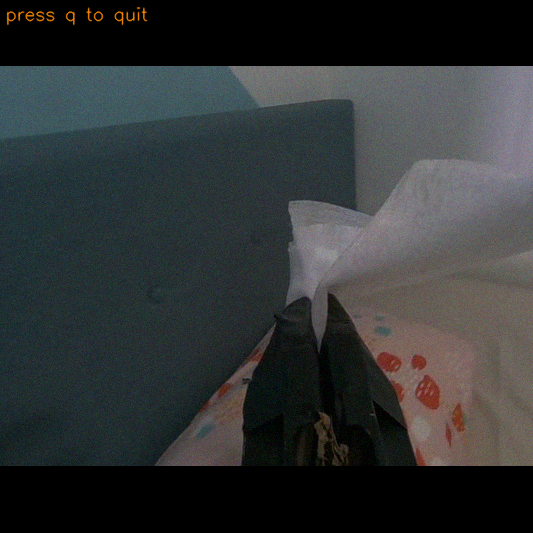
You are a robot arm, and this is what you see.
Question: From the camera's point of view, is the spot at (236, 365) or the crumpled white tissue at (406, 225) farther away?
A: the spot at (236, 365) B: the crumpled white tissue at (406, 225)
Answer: A

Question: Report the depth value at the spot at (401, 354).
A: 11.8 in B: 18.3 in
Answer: B

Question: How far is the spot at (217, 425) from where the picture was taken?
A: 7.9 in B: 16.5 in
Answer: B

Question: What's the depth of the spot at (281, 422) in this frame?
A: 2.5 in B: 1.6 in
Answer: A

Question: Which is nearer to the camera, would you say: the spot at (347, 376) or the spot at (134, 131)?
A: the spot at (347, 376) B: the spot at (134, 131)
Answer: A

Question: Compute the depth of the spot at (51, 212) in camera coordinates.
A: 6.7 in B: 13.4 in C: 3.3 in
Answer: B

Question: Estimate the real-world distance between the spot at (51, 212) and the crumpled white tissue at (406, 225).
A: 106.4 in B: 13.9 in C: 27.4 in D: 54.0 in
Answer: B

